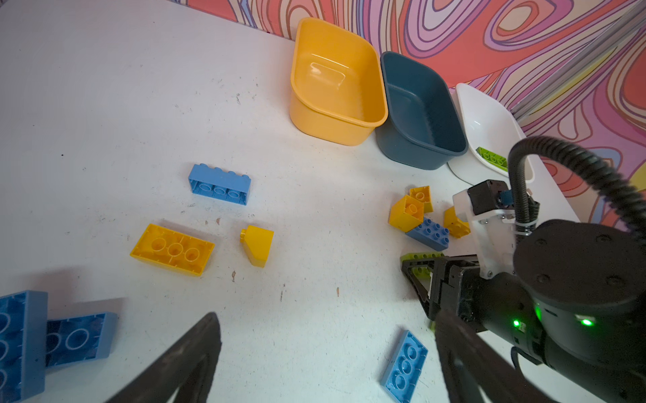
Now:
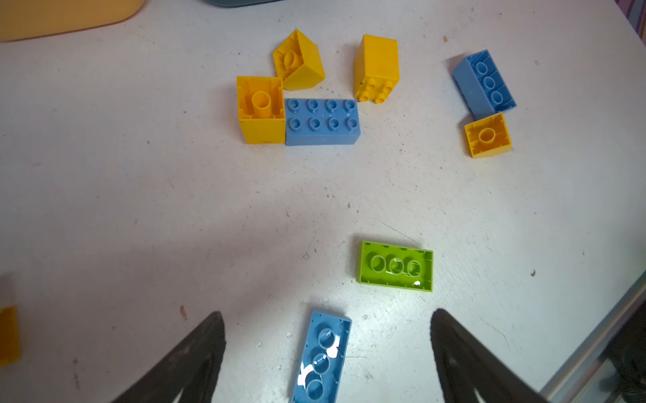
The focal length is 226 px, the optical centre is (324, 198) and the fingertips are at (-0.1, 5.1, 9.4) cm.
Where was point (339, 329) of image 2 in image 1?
[418, 352]
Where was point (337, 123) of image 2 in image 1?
[438, 236]
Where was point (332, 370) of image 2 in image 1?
[411, 376]
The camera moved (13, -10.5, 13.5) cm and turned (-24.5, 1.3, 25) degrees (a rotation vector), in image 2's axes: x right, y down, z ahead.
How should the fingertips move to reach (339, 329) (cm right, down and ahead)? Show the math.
Same point in image 1: (418, 352)
Lens distortion: small
Corrected for the turn = (418, 352) rotated by (24.5, -1.3, -25) degrees = (430, 196)
Disparity in y = 196 - 329 = -133 px
Pixels from centre = 196 - 198 = -2 px
Depth = (focal length * move down - pixels from centre * move ahead) / disparity = (226 * (-10.5) - (-2) * 13.5) / (-133) = (-2373 - (-27)) / (-133) = -2346 / (-133) = 17.6 cm
Right of the camera: about 1.1 cm
Down from the camera: about 9.6 cm
Offset = (right, down, depth) - fingertips = (1.1, 9.6, 17.6) - (-0.1, 5.1, 9.4) = (1.2, 4.5, 8.2) cm
Is that point where the fingertips would close? no
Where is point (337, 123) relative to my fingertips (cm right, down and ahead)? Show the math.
Same point in image 1: (438, 236)
Lens distortion: small
Corrected for the turn = (438, 236) rotated by (24.5, -1.3, -25) degrees = (423, 86)
Disparity in x = 423 - 337 = 86 px
Pixels from centre = 423 - 324 = 99 px
Depth = (focal length * move right - pixels from centre * move ahead) / disparity = (226 * 13 - 99 * 13.5) / 86 = (2938 - 1336.5) / 86 = 1601.5 / 86 = 18.6 cm
Right of the camera: about 1.0 cm
Down from the camera: about -5.7 cm
Offset = (right, down, depth) - fingertips = (1.0, -5.7, 18.6) - (-0.1, 5.1, 9.4) = (1.1, -10.8, 9.2) cm
Is that point where the fingertips would close? no
